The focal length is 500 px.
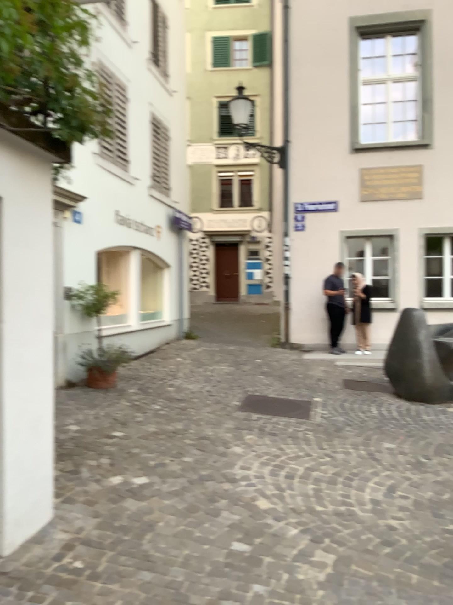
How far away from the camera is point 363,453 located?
177 inches

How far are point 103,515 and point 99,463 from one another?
2.65 feet

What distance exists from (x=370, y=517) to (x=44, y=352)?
234 cm

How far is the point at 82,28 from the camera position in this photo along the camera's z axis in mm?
2668

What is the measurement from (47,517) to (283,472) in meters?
1.81

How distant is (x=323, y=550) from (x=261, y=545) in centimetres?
35

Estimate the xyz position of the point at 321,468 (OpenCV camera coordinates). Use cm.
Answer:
(76, 137, 409)

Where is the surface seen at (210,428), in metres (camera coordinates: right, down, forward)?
(-0.17, 1.23, 4.84)

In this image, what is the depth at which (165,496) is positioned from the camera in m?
3.31

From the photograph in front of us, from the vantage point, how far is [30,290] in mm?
2705

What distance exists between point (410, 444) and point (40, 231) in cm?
394

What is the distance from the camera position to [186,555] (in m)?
2.65

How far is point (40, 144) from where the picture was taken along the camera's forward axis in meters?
2.72

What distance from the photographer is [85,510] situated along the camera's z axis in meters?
3.04

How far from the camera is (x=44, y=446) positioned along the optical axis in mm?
2828

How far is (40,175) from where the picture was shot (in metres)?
2.76

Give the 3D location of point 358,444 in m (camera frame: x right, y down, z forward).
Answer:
(1.25, 1.36, 4.75)
